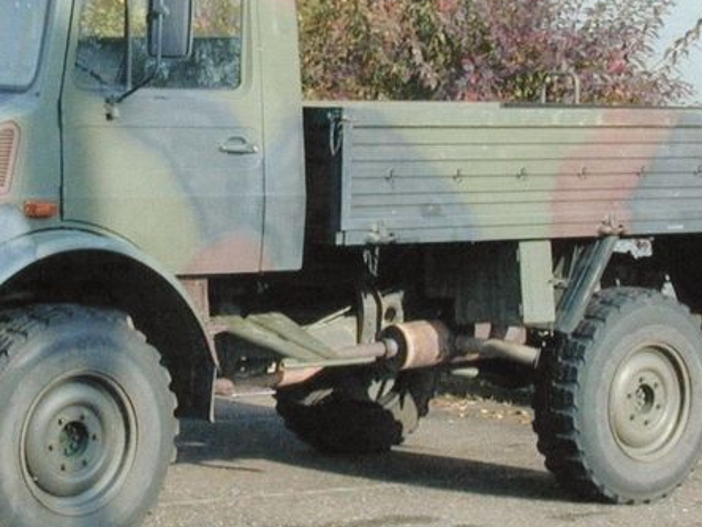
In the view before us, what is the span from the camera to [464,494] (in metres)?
9.46

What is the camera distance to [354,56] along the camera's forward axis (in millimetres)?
13940

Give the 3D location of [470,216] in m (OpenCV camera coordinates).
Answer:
(0.50, -0.20, 8.66)

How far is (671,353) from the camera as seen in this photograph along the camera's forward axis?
966 centimetres

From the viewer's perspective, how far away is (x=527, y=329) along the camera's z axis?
31.7 feet

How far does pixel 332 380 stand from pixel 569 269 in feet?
3.96

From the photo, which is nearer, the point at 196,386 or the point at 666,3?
the point at 196,386

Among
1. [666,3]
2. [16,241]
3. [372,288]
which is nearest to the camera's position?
[16,241]

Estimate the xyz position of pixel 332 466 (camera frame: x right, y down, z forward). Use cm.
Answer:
(-9, 101, 1023)

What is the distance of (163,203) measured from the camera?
798 cm

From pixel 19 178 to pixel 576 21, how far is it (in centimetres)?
697

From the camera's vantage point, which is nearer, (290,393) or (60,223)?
(60,223)

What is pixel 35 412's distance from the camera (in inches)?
297

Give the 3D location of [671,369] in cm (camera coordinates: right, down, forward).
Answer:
(150, 50, 968)

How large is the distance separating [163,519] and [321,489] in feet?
3.59

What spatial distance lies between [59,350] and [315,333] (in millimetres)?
1623

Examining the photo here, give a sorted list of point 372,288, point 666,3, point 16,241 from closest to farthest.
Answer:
point 16,241 < point 372,288 < point 666,3

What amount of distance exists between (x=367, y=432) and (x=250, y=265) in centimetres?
231

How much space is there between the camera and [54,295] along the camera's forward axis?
8.07m

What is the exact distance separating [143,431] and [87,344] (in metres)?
0.43

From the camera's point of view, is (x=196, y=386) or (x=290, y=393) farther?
(x=290, y=393)

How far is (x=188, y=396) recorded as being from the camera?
8.29 meters

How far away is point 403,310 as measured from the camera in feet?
30.6
